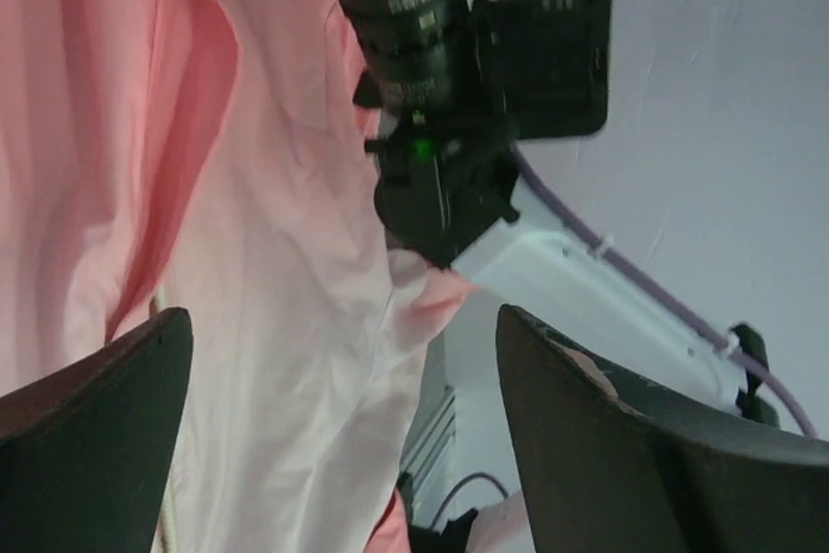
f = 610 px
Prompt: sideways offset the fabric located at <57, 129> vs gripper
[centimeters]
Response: That's 11.4 cm left.

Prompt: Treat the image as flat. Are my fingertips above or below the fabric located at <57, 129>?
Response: In the image, the fingertips are below the fabric located at <57, 129>.

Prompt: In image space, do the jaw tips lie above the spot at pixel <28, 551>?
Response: Yes.

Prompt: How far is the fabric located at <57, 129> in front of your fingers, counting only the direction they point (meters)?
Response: 0.108 m more.

